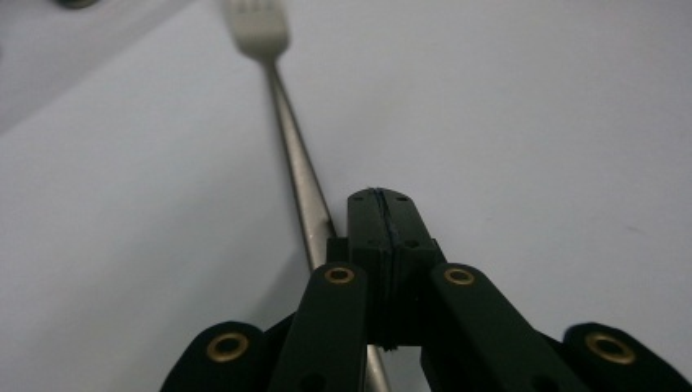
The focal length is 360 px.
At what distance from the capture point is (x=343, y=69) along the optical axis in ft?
0.489

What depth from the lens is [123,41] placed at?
147 mm

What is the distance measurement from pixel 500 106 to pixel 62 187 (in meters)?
0.165

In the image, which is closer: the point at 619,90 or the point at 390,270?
the point at 390,270

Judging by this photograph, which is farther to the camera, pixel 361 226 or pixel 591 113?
pixel 591 113

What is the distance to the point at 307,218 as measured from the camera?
0.118 metres

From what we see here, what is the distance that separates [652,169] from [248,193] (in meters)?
0.155

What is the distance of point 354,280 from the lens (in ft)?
0.223

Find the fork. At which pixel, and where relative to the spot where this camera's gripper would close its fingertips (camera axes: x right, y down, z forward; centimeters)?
[286,139], offset (-3.2, -2.8, 1.7)

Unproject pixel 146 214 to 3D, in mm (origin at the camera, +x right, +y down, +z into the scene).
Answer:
(-65, 6, 115)

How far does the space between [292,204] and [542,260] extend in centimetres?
8.6

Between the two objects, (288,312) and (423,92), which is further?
(423,92)

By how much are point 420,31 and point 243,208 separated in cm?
11.4

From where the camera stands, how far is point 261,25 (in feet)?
0.506

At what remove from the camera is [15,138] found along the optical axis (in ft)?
0.405

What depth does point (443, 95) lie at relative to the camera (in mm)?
147

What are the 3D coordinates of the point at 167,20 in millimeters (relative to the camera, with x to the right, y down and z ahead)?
(-78, -77, 154)

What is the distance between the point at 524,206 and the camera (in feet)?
0.415
